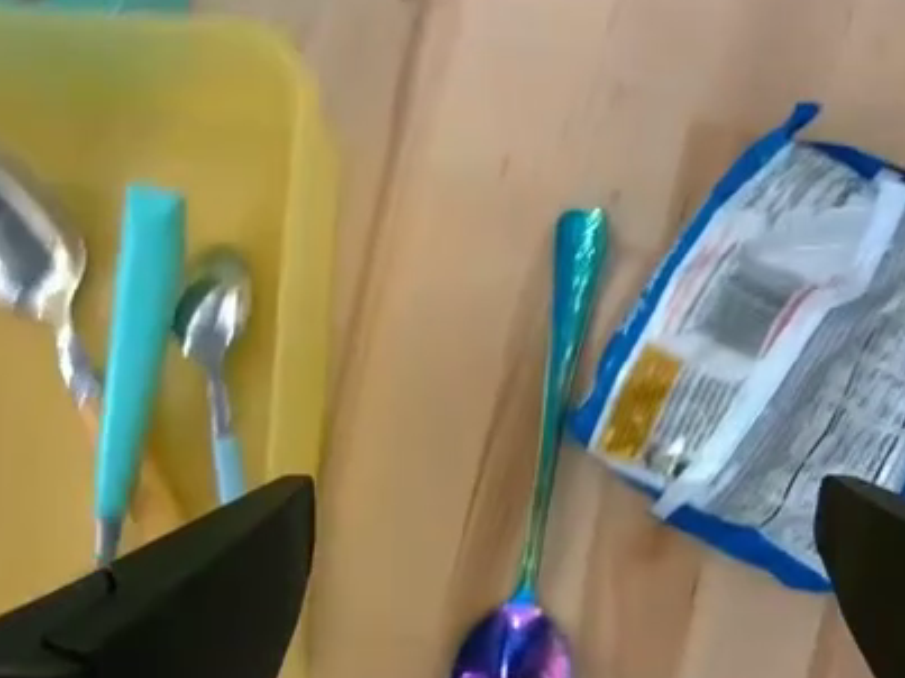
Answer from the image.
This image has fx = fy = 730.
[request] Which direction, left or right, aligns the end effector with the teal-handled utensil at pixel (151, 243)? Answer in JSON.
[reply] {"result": "left"}
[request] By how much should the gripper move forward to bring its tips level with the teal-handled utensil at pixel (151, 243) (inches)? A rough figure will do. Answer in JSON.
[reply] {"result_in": 5}
